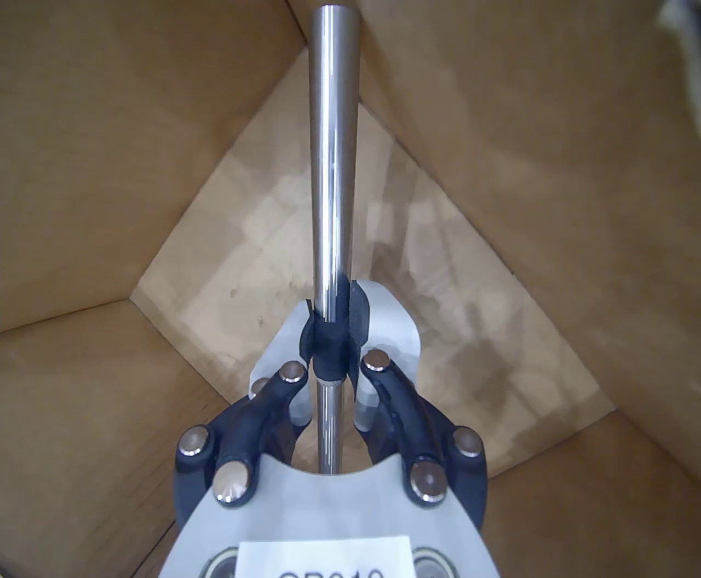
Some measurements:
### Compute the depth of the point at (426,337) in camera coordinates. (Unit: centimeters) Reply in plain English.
It's about 17.2 centimeters away.

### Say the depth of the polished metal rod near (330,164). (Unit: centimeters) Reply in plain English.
It's about 9.4 centimeters away.

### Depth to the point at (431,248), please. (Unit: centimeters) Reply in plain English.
The point at (431,248) sits about 15.8 centimeters away.

